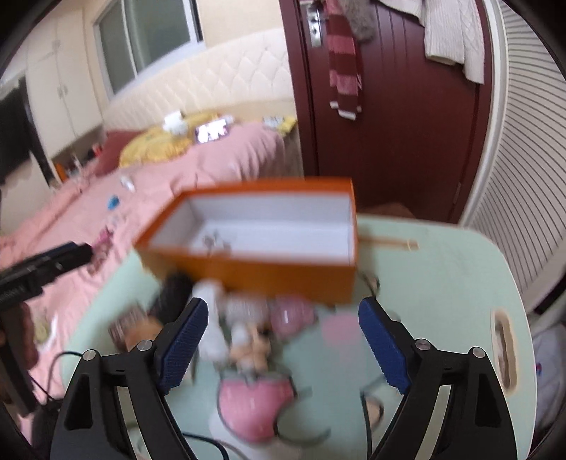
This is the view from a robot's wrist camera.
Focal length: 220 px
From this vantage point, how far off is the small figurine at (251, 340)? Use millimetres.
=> approximately 154 mm
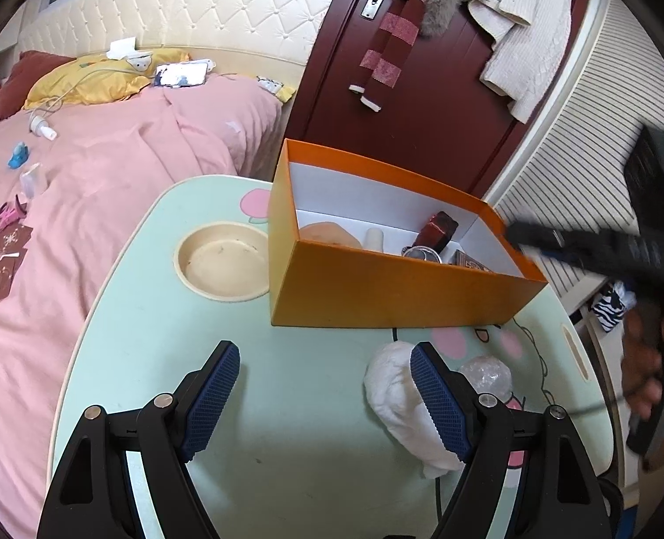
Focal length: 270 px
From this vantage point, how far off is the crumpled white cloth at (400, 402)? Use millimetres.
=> approximately 119 mm
